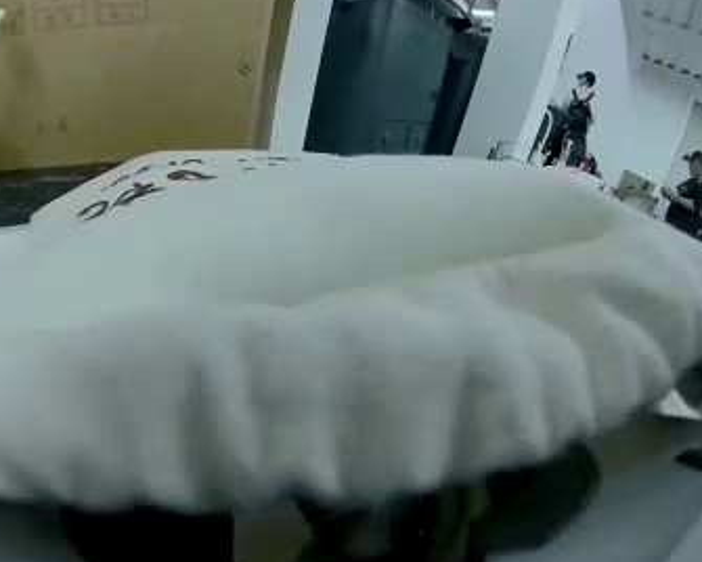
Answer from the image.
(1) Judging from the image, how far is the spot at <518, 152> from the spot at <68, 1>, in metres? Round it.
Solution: Roughly 1.30 m.
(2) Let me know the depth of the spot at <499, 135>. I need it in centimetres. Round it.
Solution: Roughly 105 cm.
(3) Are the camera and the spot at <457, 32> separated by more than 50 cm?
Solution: Yep.
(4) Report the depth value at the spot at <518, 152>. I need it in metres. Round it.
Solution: Roughly 1.06 m.
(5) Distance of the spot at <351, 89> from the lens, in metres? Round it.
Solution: Roughly 0.77 m.
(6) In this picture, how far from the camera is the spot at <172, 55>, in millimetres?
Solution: Roughly 247 mm.
